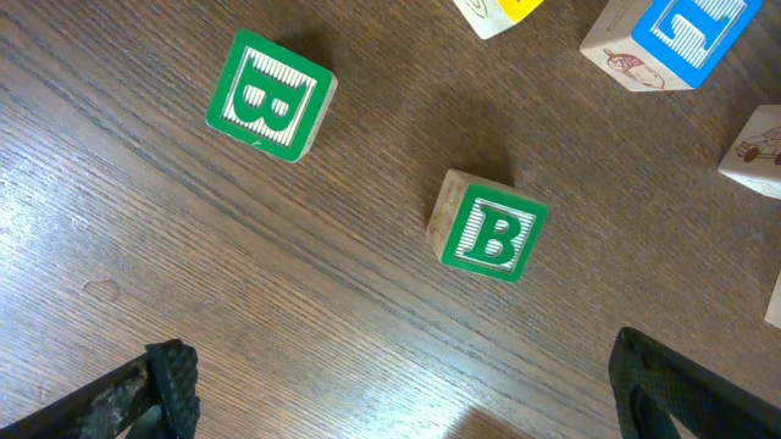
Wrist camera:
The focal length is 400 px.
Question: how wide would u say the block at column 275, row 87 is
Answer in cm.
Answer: 3.1

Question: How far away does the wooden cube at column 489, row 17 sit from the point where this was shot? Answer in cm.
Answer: 12.9

